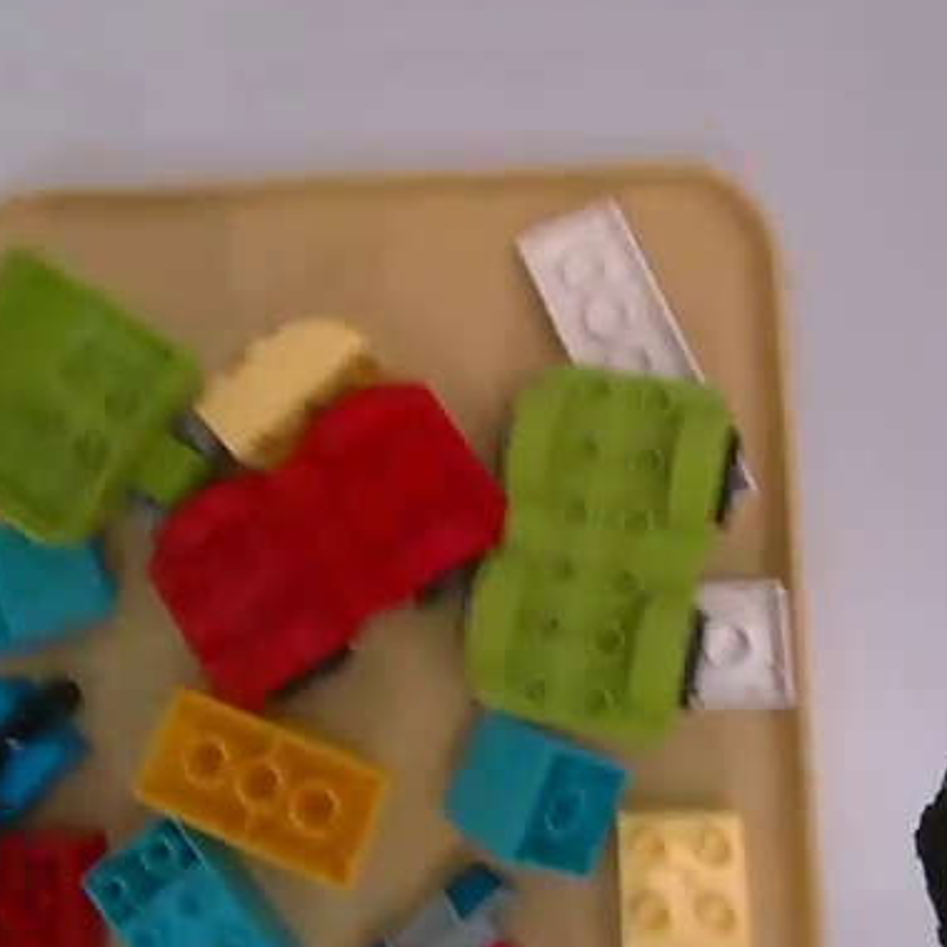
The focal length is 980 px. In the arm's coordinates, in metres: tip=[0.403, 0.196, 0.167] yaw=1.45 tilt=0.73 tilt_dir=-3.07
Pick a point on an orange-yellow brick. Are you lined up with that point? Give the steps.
Orange-yellow brick: pixel (263, 788)
Where the gripper would land if it went straight down: (555, 752)
Error right in the image ≈ -0.079 m
Error up in the image ≈ -0.010 m
Image right, in the arm's axes = (cos(yaw), sin(yaw)) = (cos(1.45), sin(1.45)) = (0.121, 0.993)
Image up, in the arm's axes = (-sin(yaw), cos(yaw)) = (-0.993, 0.121)
Move = error right × image right + error up × image up = -0.079 × (0.121, 0.993) + (-0.010) × (-0.993, 0.121) = (0.000, -0.080) m
Target = tip + move = (0.403, 0.196) + (0.000, -0.080) = (0.403, 0.116) m
Length of the move = √(0.000² + (-0.080)²) = 0.080 m
Lined up (within 0.02 m)? 0.080 ≥ 0.02, so no
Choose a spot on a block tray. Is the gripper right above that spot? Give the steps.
Block tray: pixel (793, 678)
Where the gripper would land if it went straight down: (555, 752)
Error right in the image ≈ 0.064 m
Error up in the image ≈ 0.019 m
Image right, in the arm's axes = (cos(yaw), sin(yaw)) = (cos(1.45), sin(1.45)) = (0.121, 0.993)
Image up, in the arm's axes = (-sin(yaw), cos(yaw)) = (-0.993, 0.121)
Move = error right × image right + error up × image up = 0.064 × (0.121, 0.993) + 0.019 × (-0.993, 0.121) = (-0.011, 0.066) m
Target = tip + move = (0.403, 0.196) + (-0.011, 0.066) = (0.392, 0.262) m
Length of the move = √((-0.011)² + 0.066²) = 0.067 m
Lined up (within 0.02 m)? 0.067 ≥ 0.02, so no
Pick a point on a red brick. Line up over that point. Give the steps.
Red brick: pixel (31, 933)
Where the gripper would land if it went straight down: (555, 752)
Error right in the image ≈ -0.144 m
Error up in the image ≈ -0.049 m
Image right, in the arm's axes = (cos(yaw), sin(yaw)) = (cos(1.45), sin(1.45)) = (0.121, 0.993)
Image up, in the arm's axes = (-sin(yaw), cos(yaw)) = (-0.993, 0.121)
Move = error right × image right + error up × image up = -0.144 × (0.121, 0.993) + (-0.049) × (-0.993, 0.121) = (0.031, -0.149) m
Target = tip + move = (0.403, 0.196) + (0.031, -0.149) = (0.434, 0.047) m
Length of the move = √(0.031² + (-0.149)²) = 0.152 m
Lined up to begin with (within 0.02 m)? 0.152 ≥ 0.02, so no
